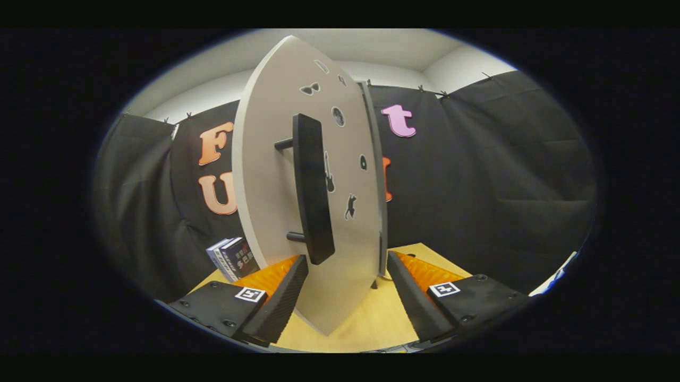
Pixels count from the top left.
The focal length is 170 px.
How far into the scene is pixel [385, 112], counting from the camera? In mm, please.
951
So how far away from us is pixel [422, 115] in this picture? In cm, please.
97.0
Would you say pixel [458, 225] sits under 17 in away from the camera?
No.
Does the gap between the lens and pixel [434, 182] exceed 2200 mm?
No.
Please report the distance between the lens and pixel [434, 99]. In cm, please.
95.8
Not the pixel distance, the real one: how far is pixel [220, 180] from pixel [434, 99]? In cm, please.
162.3
